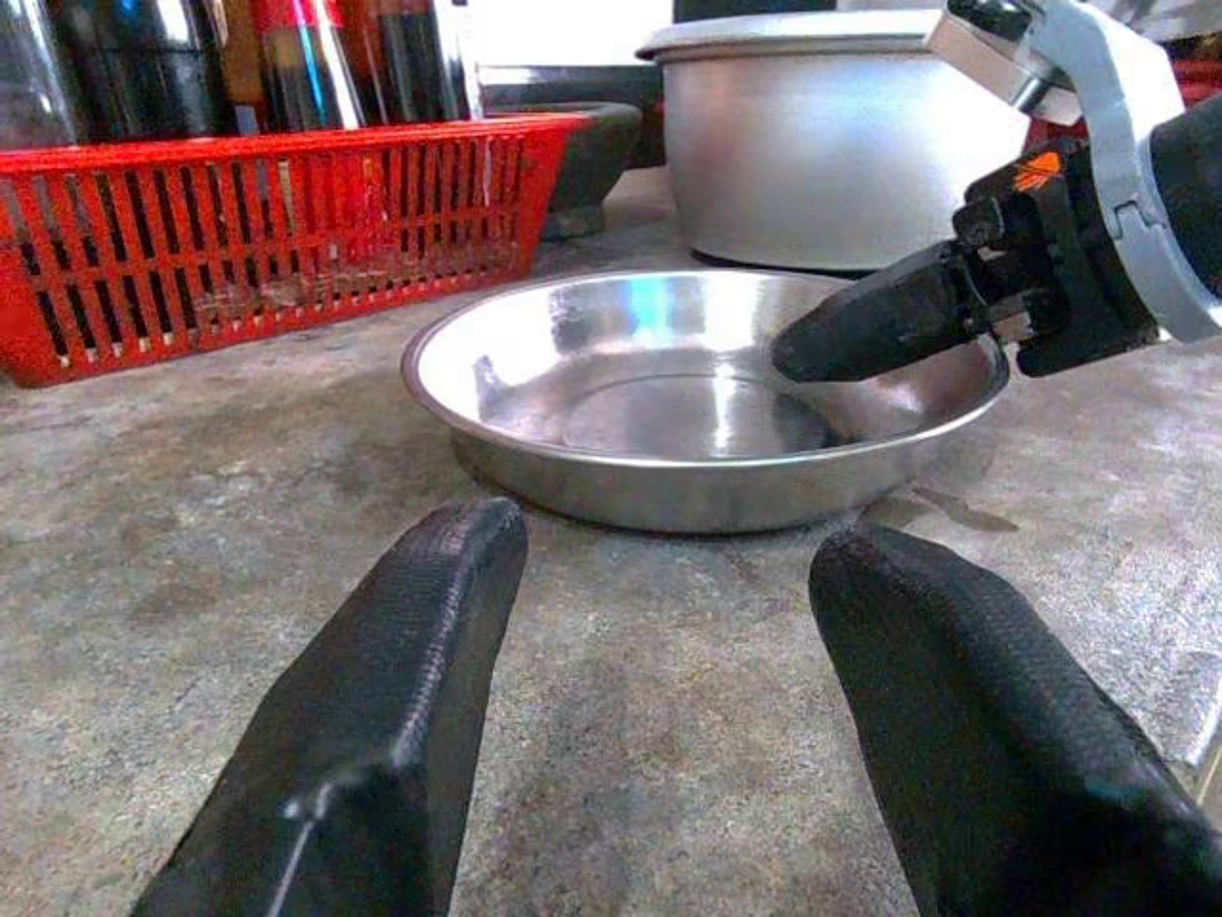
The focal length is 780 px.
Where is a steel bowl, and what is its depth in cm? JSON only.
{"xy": [621, 400], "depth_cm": 27.0}
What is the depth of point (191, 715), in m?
0.144
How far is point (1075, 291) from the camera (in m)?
0.197
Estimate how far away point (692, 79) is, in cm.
42.3
